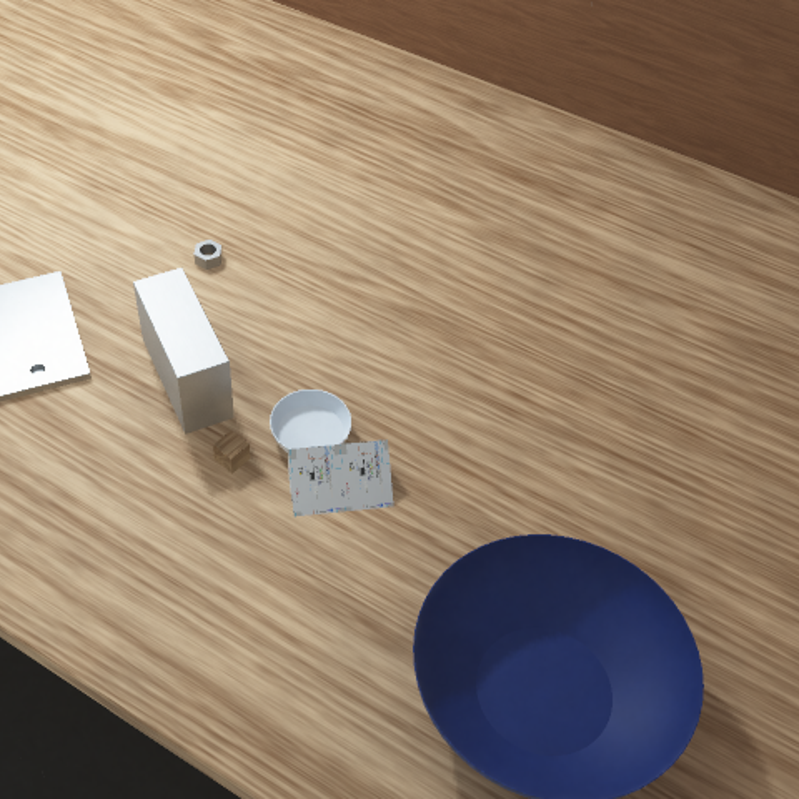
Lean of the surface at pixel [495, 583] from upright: 48 degrees
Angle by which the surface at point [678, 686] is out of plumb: 39 degrees
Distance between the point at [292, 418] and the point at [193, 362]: 5.4in
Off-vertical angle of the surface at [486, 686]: 90 degrees
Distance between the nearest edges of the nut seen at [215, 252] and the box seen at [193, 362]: 3.7in
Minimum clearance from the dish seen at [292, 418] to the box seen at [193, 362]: 1.7in
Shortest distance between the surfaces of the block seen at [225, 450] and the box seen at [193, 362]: 1.3in
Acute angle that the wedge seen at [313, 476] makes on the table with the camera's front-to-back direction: 75 degrees
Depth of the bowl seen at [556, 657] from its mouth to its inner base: 2.6in
